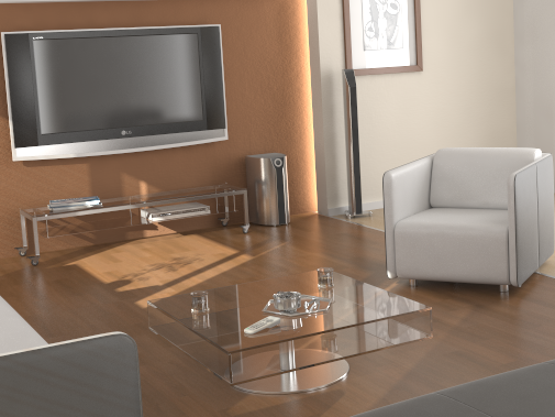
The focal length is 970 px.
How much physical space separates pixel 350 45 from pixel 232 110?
1.07 meters

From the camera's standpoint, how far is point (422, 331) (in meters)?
4.04

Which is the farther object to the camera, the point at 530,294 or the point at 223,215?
the point at 223,215

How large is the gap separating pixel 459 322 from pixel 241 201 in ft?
10.8

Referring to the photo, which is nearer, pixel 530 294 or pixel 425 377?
pixel 425 377

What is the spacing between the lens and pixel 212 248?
6.89m

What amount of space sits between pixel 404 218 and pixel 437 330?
1.03m

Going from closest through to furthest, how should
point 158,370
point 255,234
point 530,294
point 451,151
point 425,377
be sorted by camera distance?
point 425,377 < point 158,370 < point 530,294 < point 451,151 < point 255,234

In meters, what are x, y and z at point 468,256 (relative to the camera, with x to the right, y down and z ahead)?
(1.03, 0.26, 5.19)

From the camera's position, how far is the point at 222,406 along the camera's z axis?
12.8ft

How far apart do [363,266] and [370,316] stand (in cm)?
214

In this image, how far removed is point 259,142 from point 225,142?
0.29 m

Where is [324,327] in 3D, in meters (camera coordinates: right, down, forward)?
(0.19, 0.46, 3.80)

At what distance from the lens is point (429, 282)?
5558 millimetres

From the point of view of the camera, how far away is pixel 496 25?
8340 millimetres

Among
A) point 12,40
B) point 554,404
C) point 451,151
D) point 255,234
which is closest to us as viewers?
point 554,404

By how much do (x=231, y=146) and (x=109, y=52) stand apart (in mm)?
1216

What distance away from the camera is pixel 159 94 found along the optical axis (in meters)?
7.26

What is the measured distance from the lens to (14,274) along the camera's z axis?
6.47 meters

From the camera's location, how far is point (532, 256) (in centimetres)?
534

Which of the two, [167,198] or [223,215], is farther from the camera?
[223,215]

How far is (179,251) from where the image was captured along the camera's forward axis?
6.85 metres

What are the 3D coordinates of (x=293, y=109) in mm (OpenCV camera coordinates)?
(135, -799, 7860)
